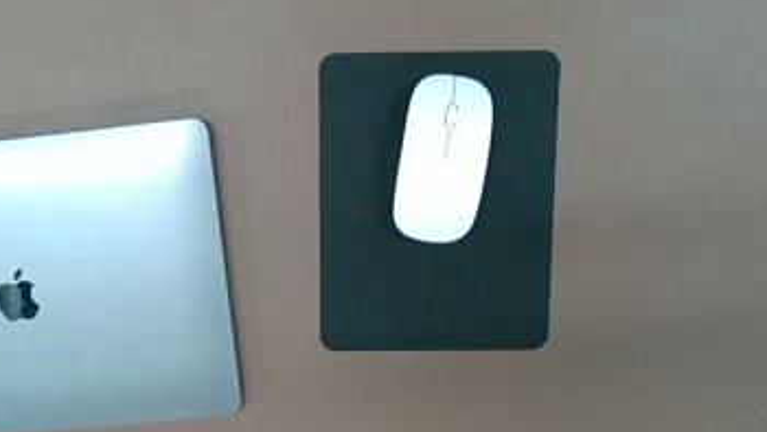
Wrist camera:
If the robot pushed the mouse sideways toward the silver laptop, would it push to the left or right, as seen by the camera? left
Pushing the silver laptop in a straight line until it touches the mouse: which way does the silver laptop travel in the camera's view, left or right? right
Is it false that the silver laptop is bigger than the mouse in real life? no
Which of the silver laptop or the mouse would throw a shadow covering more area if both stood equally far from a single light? the silver laptop
